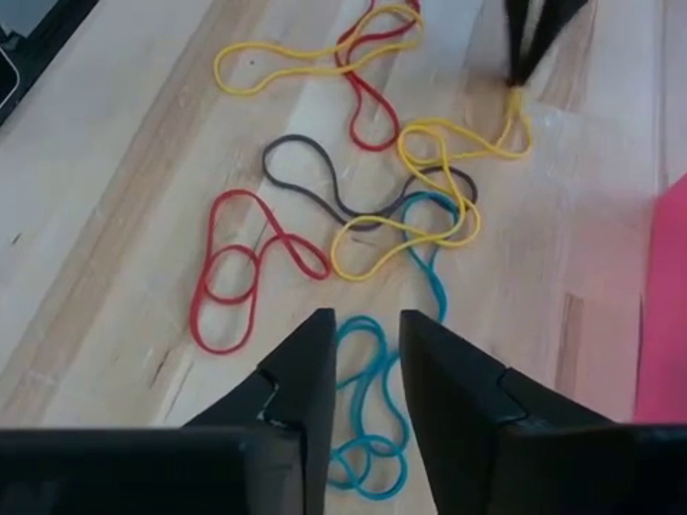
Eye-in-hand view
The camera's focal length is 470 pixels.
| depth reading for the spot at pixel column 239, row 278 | 231 mm. |
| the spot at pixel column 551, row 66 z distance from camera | 322 mm. |
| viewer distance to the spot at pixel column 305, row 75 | 286 mm. |
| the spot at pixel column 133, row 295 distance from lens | 220 mm. |
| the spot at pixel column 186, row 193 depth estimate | 244 mm. |
